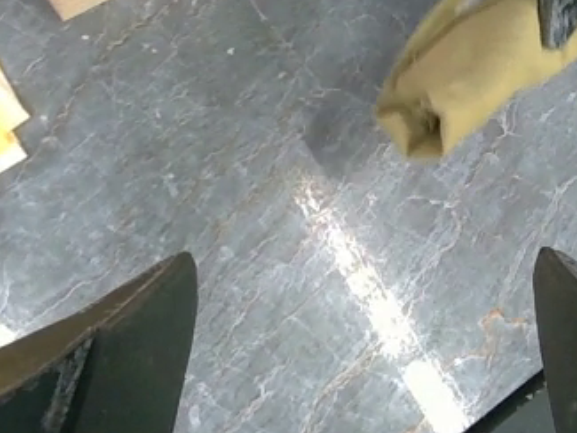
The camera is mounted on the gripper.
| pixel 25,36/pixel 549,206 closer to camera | Pixel 25,36 |
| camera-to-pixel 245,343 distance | 0.324 m |
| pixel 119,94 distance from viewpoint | 0.314 m |
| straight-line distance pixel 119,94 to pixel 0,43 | 0.052 m |
